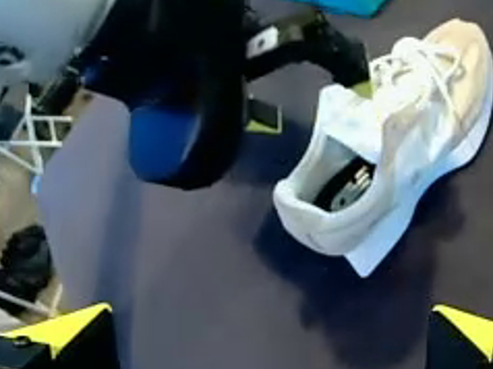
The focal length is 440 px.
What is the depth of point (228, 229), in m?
0.535
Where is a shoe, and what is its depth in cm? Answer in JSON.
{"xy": [380, 148], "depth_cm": 34.2}
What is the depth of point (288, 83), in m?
0.604
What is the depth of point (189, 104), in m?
0.203
